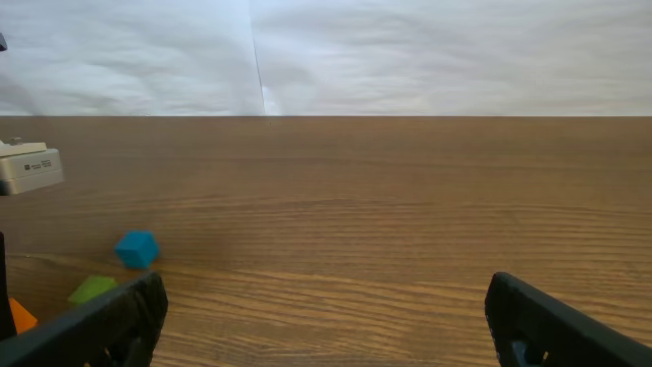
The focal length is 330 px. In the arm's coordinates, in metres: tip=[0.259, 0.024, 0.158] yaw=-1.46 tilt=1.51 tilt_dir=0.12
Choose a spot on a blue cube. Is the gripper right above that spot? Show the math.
Blue cube: at (136, 250)
Going straight down, the gripper lands: below the image
Offset right in the image ≈ -0.201 m
Offset up in the image ≈ 0.175 m
Image right, in the arm's axes = (cos(yaw), sin(yaw)) = (cos(-1.46), sin(-1.46)) = (0.111, -0.994)
Image up, in the arm's axes = (-sin(yaw), cos(yaw)) = (0.994, 0.111)
Move = offset right × image right + offset up × image up = -0.201 × (0.111, -0.994) + 0.175 × (0.994, 0.111) = (0.152, 0.219) m
Target = tip + move = (0.259, 0.024) + (0.152, 0.219) = (0.411, 0.243) m
Distance to move = √(0.152² + 0.219²) = 0.267 m
Lined up (within 0.02 m)? 0.267 ≥ 0.02, so no
